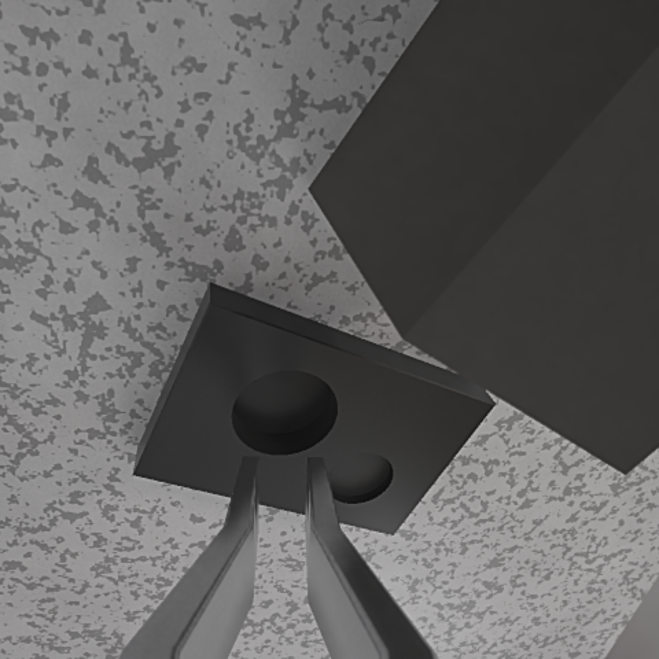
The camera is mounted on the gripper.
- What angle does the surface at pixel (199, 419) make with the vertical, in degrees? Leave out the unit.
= 90
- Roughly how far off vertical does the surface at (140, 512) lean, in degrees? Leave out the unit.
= 90
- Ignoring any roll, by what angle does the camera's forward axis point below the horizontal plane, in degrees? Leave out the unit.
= 58
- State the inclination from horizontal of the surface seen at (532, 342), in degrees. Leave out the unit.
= 0
